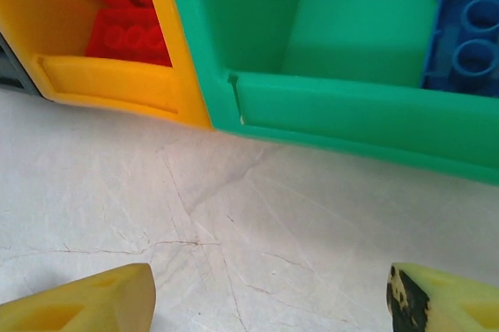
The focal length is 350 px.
left or right the green bin at 375,119:
Right
the green bin at 375,119 camera depth:
0.111 m
